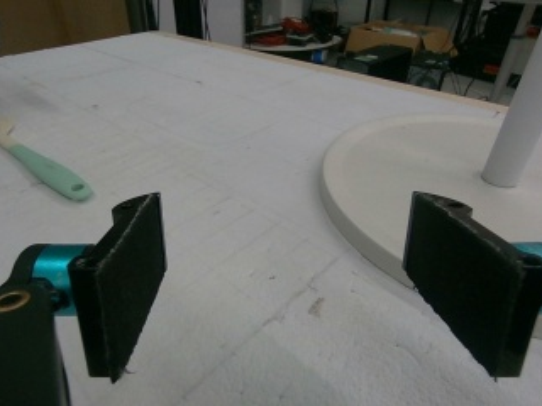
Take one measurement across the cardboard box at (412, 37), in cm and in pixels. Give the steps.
Physical size: about 63.1 cm
Endpoints: (350, 35), (449, 39)
Apparent size = sqrt((449 - 350)^2 + (39 - 35)^2) = 99 px
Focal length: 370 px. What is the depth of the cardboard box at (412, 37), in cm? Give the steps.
Distance from the camera = focal length * physical size / apparent size = 370 * 63.1 / 99 = 235.8 cm
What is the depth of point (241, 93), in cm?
38.5
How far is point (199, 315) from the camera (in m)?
0.155
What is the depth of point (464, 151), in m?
0.247
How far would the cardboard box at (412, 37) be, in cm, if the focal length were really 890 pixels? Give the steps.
Distance from the camera = focal length * physical size / apparent size = 890 * 63.1 / 99 = 567.3 cm
